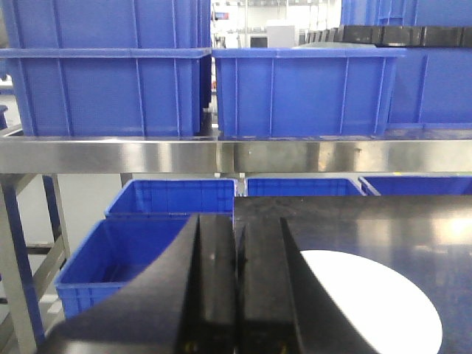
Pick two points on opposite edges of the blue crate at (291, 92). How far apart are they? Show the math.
Physical span: about 32.1 cm
Edge pixels: (217, 93), (390, 91)
Span in the image = sqrt((390 - 217)^2 + (93 - 91)^2) = 173 px
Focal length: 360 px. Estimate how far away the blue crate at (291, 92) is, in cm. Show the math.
Distance from the camera = focal length * physical span / span in the image = 360 * 32.1 / 173 = 66.8 cm
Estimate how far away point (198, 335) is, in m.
0.077
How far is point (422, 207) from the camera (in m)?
0.622
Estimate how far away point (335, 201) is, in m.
0.648
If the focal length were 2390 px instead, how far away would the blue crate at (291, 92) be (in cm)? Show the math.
Distance from the camera = focal length * physical span / span in the image = 2390 * 32.1 / 173 = 443.5 cm
